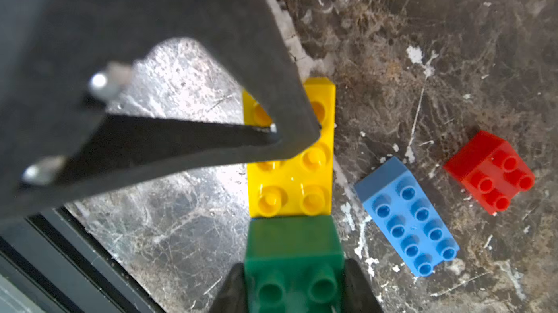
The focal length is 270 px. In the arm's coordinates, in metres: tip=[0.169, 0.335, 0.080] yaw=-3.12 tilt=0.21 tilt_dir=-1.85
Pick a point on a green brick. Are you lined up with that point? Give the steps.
Green brick: at (294, 291)
Going straight down, the gripper lands at: (296, 277)
Offset right in the image ~ -0.002 m
Offset up in the image ~ 0.004 m
Image right, in the arm's axes = (cos(yaw), sin(yaw)) = (cos(-3.12), sin(-3.12)) = (-1.000, -0.022)
Image up, in the arm's axes = (-sin(yaw), cos(yaw)) = (0.022, -1.000)
Move = offset right * image right + offset up * image up = -0.002 * (-1.000, -0.022) + 0.004 * (0.022, -1.000) = (0.002, -0.004) m
New position = tip + move = (0.169, 0.335) + (0.002, -0.004) = (0.171, 0.331) m
Distance to move = sqrt(0.002**2 + (-0.004)**2) = 0.004 m
Lined up (within 0.02 m)? 0.004 < 0.02, so yes
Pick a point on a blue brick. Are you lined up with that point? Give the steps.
Blue brick: at (405, 217)
Going straight down, the gripper lands at: (296, 277)
Offset right in the image ~ 0.066 m
Offset up in the image ~ -0.013 m (as if seen from straight overhead; perspective puts the point's pixel above the landing spot)
Image right, in the arm's axes = (cos(yaw), sin(yaw)) = (cos(-3.12), sin(-3.12)) = (-1.000, -0.022)
Image up, in the arm's axes = (-sin(yaw), cos(yaw)) = (0.022, -1.000)
Move = offset right * image right + offset up * image up = 0.066 * (-1.000, -0.022) + (-0.013) * (0.022, -1.000) = (-0.066, 0.012) m
New position = tip + move = (0.169, 0.335) + (-0.066, 0.012) = (0.103, 0.347) m
Distance to move = sqrt((-0.066)**2 + 0.012**2) = 0.067 m
Lined up (within 0.02 m)? 0.067 >= 0.02, so no
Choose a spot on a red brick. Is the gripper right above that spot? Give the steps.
Red brick: at (491, 172)
Going straight down, the gripper lands at: (296, 277)
Offset right in the image ~ 0.112 m
Offset up in the image ~ 0.012 m
Image right, in the arm's axes = (cos(yaw), sin(yaw)) = (cos(-3.12), sin(-3.12)) = (-1.000, -0.022)
Image up, in the arm's axes = (-sin(yaw), cos(yaw)) = (0.022, -1.000)
Move = offset right * image right + offset up * image up = 0.112 * (-1.000, -0.022) + 0.012 * (0.022, -1.000) = (-0.112, -0.014) m
New position = tip + move = (0.169, 0.335) + (-0.112, -0.014) = (0.057, 0.321) m
Distance to move = sqrt((-0.112)**2 + (-0.014)**2) = 0.113 m
Lined up (within 0.02 m)? 0.113 >= 0.02, so no
